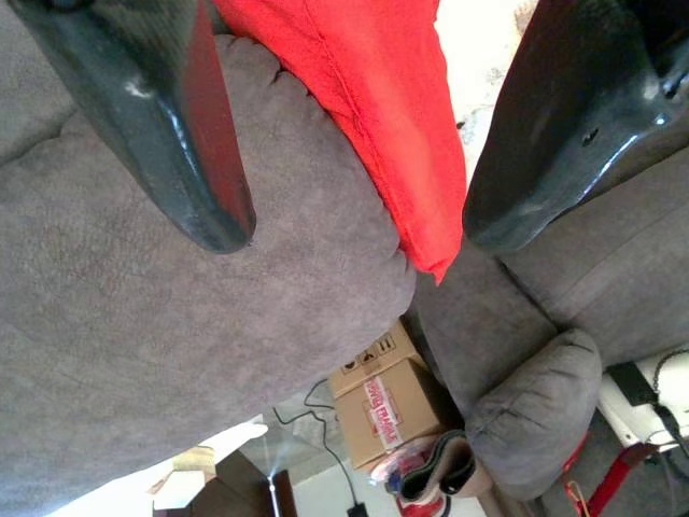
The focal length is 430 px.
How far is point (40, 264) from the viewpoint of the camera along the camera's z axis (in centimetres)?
25.7

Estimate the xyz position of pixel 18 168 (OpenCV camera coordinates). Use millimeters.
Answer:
(-208, -55, 266)

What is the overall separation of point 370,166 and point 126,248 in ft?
0.572

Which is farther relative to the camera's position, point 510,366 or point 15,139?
point 510,366

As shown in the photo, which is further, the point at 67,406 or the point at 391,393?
the point at 391,393

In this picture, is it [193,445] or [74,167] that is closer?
[74,167]

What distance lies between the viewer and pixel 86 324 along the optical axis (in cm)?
26.7

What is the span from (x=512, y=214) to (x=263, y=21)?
9.22 inches

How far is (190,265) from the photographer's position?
262 mm

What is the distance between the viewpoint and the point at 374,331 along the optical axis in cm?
35.5

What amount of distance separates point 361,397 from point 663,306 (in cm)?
68.2

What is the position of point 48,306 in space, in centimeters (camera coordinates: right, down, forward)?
(-18.6, 3.1, 26.3)

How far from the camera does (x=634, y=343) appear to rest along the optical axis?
906 millimetres

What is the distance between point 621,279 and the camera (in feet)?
2.628

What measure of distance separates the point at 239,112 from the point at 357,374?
3.073 ft

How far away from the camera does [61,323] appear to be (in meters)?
0.266

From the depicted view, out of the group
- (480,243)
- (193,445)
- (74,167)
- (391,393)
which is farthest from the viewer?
(391,393)

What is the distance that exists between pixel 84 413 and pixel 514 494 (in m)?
0.969

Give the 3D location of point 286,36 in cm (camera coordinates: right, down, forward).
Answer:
(-3.7, -13.3, 25.6)

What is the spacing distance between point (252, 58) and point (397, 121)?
101mm

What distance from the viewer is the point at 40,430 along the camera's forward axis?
11.84 inches

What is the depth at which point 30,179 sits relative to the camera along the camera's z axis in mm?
259

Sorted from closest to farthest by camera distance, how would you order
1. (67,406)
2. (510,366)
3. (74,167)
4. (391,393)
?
(74,167)
(67,406)
(510,366)
(391,393)
